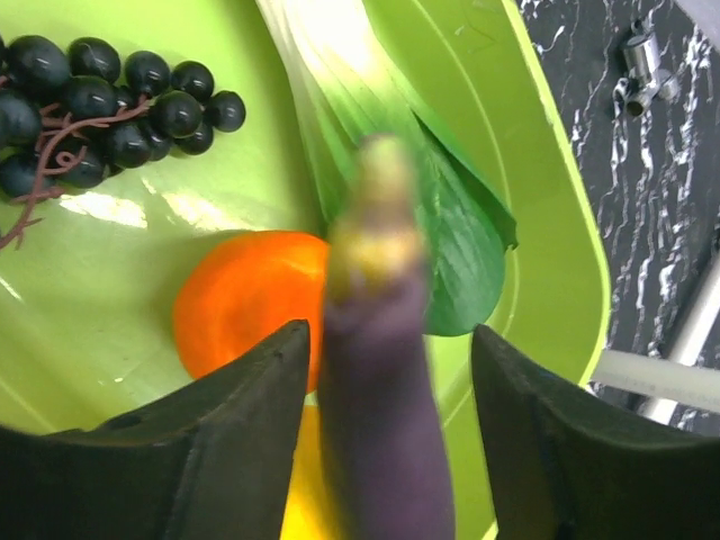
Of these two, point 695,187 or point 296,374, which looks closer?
point 296,374

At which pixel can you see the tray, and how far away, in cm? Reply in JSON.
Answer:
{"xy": [96, 338], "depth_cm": 22.0}

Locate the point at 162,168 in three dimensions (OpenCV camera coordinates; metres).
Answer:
(-0.090, -0.047, 0.230)

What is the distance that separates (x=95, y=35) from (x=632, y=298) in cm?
49.1

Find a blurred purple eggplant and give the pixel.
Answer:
(383, 372)

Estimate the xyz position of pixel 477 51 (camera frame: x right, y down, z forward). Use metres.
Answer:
(0.064, -0.119, 0.260)

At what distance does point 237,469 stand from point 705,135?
0.67m

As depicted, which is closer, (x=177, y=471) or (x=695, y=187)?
(x=177, y=471)

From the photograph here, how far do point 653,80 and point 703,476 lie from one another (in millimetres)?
503

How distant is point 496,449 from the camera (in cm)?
10.7

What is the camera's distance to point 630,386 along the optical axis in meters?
0.32

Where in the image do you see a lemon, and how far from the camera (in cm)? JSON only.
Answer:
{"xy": [304, 495], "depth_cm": 20.9}

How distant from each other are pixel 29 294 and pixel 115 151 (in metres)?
0.07

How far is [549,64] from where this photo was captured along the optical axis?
1.253ft

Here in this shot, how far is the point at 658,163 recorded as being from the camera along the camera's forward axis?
0.49 metres

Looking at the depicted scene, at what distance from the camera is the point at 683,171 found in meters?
0.52

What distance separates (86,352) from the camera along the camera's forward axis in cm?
21.8

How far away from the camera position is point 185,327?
0.656ft

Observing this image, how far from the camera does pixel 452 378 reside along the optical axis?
1.102ft
